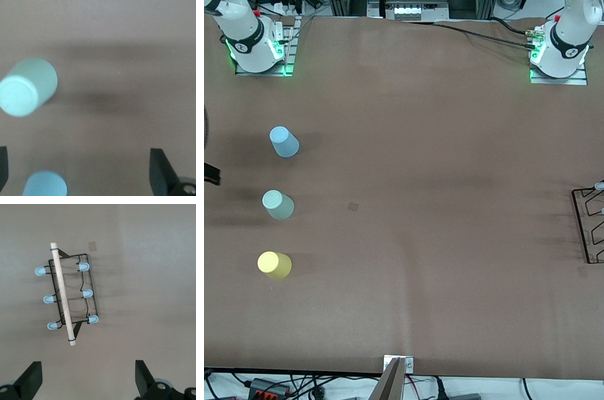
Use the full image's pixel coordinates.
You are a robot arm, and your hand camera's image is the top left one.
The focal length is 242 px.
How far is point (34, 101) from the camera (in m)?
0.30
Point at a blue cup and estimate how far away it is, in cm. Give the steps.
Position in the image: (42, 194)
Endpoints: (23, 192), (67, 192)
Span in pixels = 67 - 23 = 44 px
Real span: about 7.6 cm
Depth = focal length * real span / span in pixels = 242 * 7.6 / 44 = 41.8 cm
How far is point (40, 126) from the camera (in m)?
0.41
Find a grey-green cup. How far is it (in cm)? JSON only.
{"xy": [25, 87], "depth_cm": 29.9}
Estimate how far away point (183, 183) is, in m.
0.11
